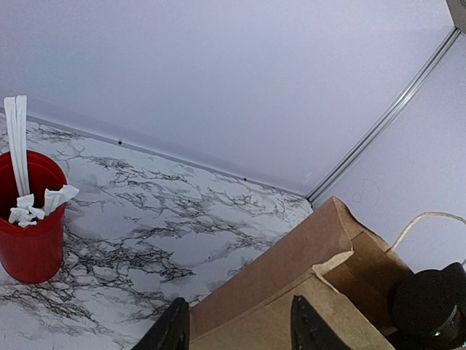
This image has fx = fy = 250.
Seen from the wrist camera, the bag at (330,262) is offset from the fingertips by 5.5 cm right.
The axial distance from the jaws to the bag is 4.0 cm.
